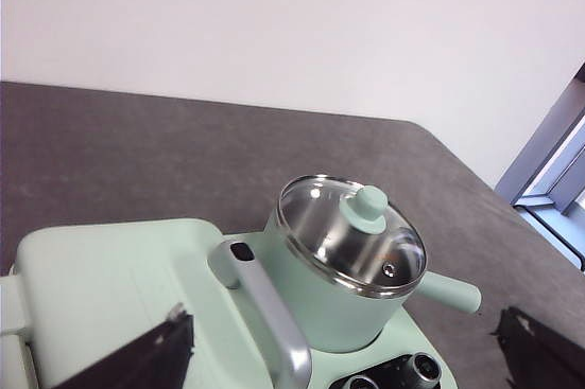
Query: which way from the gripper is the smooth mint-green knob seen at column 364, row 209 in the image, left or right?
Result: right
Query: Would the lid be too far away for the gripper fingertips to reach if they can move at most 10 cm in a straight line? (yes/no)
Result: yes
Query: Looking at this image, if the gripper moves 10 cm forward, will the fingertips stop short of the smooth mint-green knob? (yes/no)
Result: yes
